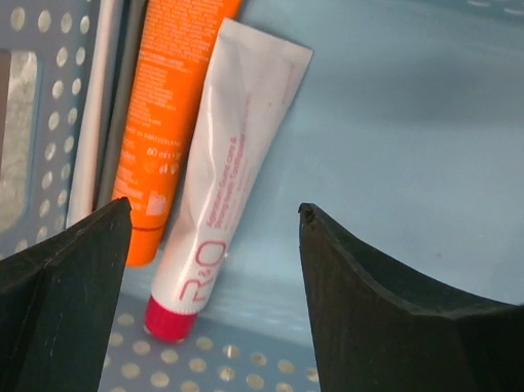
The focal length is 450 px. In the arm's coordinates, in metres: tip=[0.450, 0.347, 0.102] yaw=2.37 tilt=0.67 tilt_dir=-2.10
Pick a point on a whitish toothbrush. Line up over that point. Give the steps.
Whitish toothbrush: pixel (97, 80)
Spot straight below the gripper: (240, 167)
Gap right in the picture ≈ -0.068 m
Gap up in the picture ≈ 0.038 m
Picture right, in the arm's axes = (cos(yaw), sin(yaw)) = (cos(2.37), sin(2.37)) = (-0.717, 0.697)
Picture up, in the arm's axes = (-sin(yaw), cos(yaw)) = (-0.697, -0.717)
Move = gap right * picture right + gap up * picture up = -0.068 * (-0.717, 0.697) + 0.038 * (-0.697, -0.717) = (0.022, -0.075) m
Target = tip + move = (0.450, 0.347) + (0.022, -0.075) = (0.472, 0.272) m
Length of the move = sqrt(0.022^2 + (-0.075)^2) = 0.078 m
Lined up already (within 0.02 m)? 0.078 >= 0.02, so no
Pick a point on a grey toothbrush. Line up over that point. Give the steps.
Grey toothbrush: pixel (127, 74)
Spot straight below the gripper: (240, 167)
Gap right in the picture ≈ -0.059 m
Gap up in the picture ≈ 0.040 m
Picture right, in the arm's axes = (cos(yaw), sin(yaw)) = (cos(2.37), sin(2.37)) = (-0.717, 0.697)
Picture up, in the arm's axes = (-sin(yaw), cos(yaw)) = (-0.697, -0.717)
Move = gap right * picture right + gap up * picture up = -0.059 * (-0.717, 0.697) + 0.040 * (-0.697, -0.717) = (0.014, -0.070) m
Target = tip + move = (0.450, 0.347) + (0.014, -0.070) = (0.464, 0.277) m
Length of the move = sqrt(0.014^2 + (-0.070)^2) = 0.071 m
Lined up already (within 0.02 m)? 0.071 >= 0.02, so no
